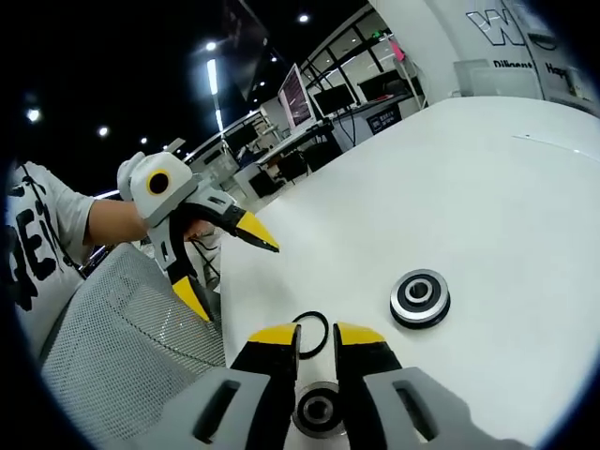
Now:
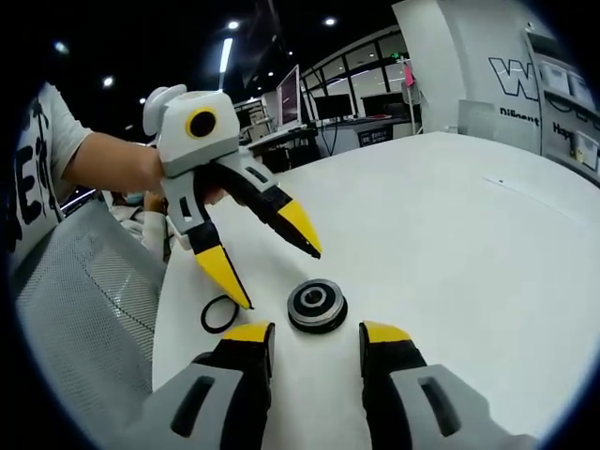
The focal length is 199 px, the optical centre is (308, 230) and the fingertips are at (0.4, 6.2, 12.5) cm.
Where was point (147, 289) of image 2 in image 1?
[193, 320]
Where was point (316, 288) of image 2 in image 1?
[420, 280]
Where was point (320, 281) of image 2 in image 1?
[422, 272]
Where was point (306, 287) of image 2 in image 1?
[409, 279]
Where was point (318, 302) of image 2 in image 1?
[424, 296]
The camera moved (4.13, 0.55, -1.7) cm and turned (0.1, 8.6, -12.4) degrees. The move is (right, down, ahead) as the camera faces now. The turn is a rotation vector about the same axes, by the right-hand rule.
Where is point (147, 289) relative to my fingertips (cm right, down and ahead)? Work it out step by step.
In image 1: (193, 320)
Lens distortion: too large to triangulate
Depth ≈ 21.3 cm
Right of the camera ≈ -23.9 cm
Down from the camera ≈ 8.7 cm
Offset = (right, down, depth) − fingertips = (-23.9, 8.7, 21.3) − (0.4, 6.2, 12.5) = (-24.3, 2.5, 8.8) cm
Between the fingers? no
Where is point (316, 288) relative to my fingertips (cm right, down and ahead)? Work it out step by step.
In image 1: (420, 280)
Lens distortion: too large to triangulate
Depth ≈ 14.6 cm
Right of the camera = (x − centre x) × depth ÷ focal length = (316 − 308) × 14.6 ÷ 199 = 0.6 cm
Down from the camera = (y − centre y) × depth ÷ focal length = (288 − 230) × 14.6 ÷ 199 = 4.3 cm
Offset = (right, down, depth) − fingertips = (0.6, 4.3, 14.6) − (0.4, 6.2, 12.5) = (0.2, -1.9, 2.1) cm
Between the fingers? no
